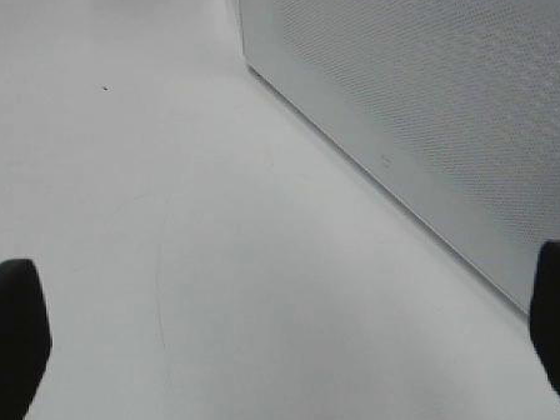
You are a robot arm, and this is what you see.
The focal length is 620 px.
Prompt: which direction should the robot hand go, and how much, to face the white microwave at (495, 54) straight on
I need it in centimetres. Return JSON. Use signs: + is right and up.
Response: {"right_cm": 10.1, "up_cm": 2.1}

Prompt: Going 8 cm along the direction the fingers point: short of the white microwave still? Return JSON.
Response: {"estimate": true}

